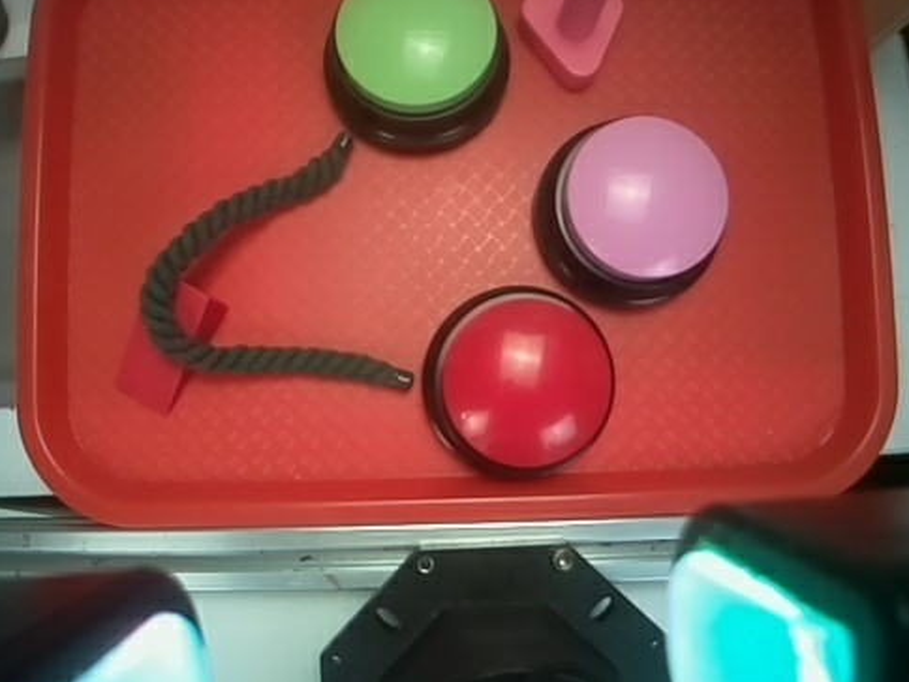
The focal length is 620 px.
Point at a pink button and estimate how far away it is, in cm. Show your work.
Position in the image: (643, 198)
Edges: (643, 117), (643, 288)
Size in pixels = 288 - 117 = 171 px
True size ≈ 7.4 cm
Depth = focal length * true size / size in pixels = 620 * 7.4 / 171 = 26.8 cm
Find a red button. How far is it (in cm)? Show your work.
Position in the image: (524, 382)
Edges: (446, 437), (595, 327)
Size in pixels = sqrt((595 - 446)^2 + (437 - 327)^2) = 185 px
True size ≈ 8.0 cm
Depth = focal length * true size / size in pixels = 620 * 8.0 / 185 = 26.8 cm
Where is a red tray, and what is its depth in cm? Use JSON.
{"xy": [250, 449], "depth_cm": 28.7}
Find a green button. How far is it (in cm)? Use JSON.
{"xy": [417, 38], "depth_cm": 26.2}
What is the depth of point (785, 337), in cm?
29.1
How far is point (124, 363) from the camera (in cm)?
28.1
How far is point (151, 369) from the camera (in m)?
0.280
